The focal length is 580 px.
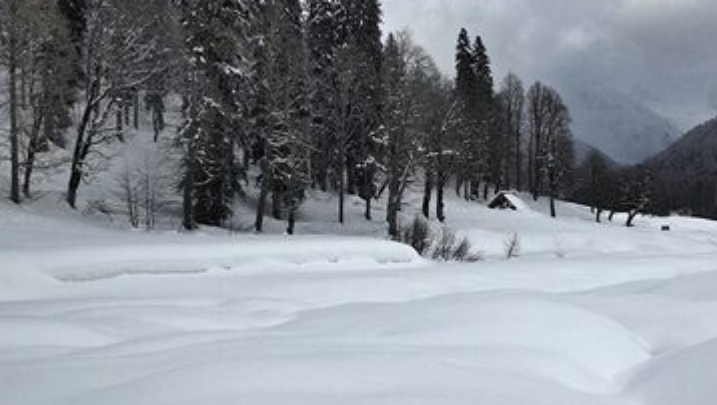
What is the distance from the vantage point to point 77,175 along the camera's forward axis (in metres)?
28.3

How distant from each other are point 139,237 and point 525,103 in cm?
5686

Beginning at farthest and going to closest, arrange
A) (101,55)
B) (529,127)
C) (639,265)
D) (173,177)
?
(529,127) → (173,177) → (101,55) → (639,265)

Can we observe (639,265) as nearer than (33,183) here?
Yes

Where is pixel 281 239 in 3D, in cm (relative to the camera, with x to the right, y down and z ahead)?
(-207, 101, 1731)

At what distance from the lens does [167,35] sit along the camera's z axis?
33.4 m

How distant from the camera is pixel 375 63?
42.0 metres

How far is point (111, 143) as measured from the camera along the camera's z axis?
4186 cm

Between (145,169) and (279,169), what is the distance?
1028 cm

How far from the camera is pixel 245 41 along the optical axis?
3239 centimetres

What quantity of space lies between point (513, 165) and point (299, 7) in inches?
1514

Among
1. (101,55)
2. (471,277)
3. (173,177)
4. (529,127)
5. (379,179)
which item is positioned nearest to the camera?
(471,277)

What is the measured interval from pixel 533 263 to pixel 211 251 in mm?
9308

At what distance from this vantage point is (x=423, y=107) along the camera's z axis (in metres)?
37.8

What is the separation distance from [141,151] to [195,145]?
48.5 ft

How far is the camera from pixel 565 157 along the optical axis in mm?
63613

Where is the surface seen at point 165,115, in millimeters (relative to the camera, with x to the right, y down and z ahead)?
(-16195, -7655, 53418)

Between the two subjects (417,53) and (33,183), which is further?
(417,53)

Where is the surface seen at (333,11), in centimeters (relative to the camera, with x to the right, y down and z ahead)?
(-189, -1514, 4599)

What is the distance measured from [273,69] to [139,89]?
6.59 m

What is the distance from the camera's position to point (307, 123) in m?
35.9

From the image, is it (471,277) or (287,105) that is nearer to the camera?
(471,277)

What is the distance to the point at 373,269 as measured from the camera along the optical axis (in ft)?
48.7
